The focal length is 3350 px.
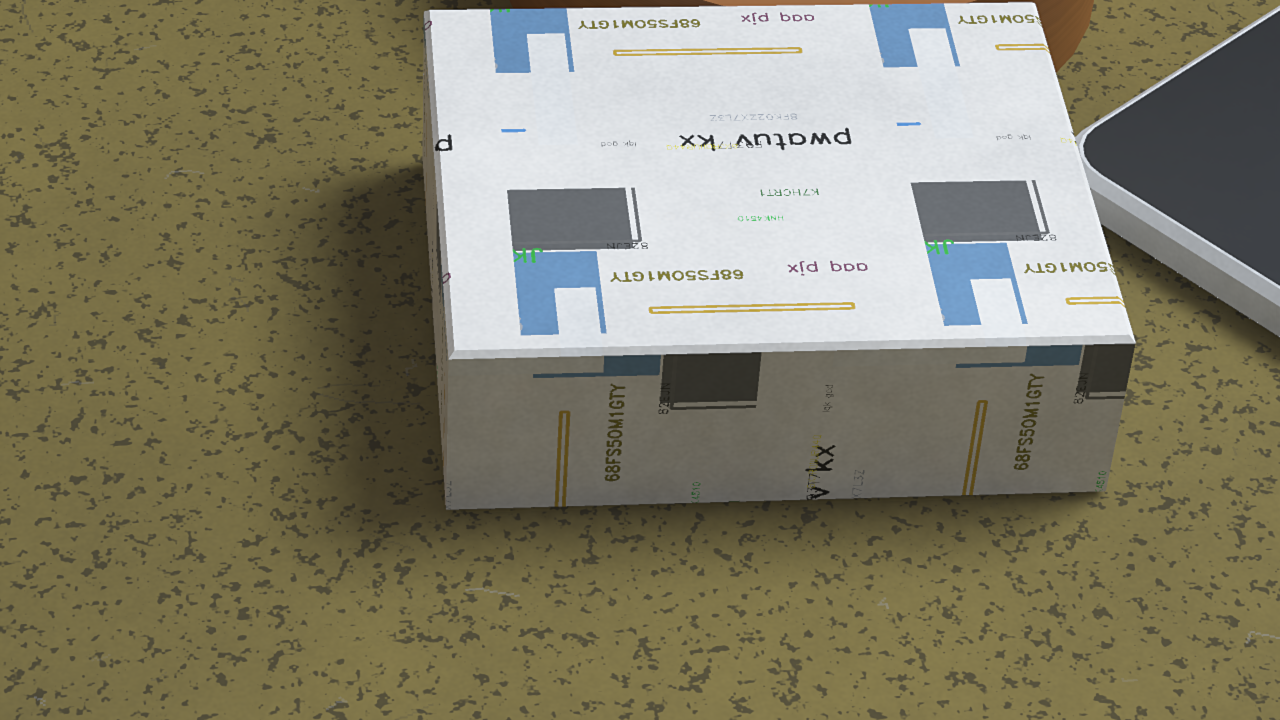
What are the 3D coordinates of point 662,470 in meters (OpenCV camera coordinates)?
(0.003, 0.015, 0.441)

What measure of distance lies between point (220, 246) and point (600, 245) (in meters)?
0.068

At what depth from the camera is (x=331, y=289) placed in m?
0.475

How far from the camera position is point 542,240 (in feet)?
1.448

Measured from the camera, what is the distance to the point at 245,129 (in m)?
0.501

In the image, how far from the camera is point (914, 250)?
444 mm

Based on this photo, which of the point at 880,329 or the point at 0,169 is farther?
the point at 0,169

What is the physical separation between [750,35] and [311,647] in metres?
0.114

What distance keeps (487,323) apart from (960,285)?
6.3 cm

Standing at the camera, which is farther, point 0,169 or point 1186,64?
point 1186,64

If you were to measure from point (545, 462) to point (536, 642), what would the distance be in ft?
0.083

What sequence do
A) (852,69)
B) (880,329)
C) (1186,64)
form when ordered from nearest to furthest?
1. (880,329)
2. (852,69)
3. (1186,64)

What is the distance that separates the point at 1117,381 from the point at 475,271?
0.085m

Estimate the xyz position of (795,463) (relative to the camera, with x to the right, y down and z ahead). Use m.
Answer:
(0.021, 0.014, 0.443)

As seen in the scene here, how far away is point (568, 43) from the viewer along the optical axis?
0.473 meters

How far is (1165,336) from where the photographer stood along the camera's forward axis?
0.477 metres

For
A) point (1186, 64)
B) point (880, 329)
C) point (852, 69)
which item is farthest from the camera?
point (1186, 64)

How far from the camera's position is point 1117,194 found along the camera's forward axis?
1.602 ft

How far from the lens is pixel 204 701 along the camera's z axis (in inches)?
16.40

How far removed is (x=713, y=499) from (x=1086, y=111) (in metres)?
0.107

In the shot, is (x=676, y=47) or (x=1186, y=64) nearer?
(x=676, y=47)

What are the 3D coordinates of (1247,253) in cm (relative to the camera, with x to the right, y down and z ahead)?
(8.7, -1.5, 47.8)

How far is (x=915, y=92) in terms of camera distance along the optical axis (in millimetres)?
469
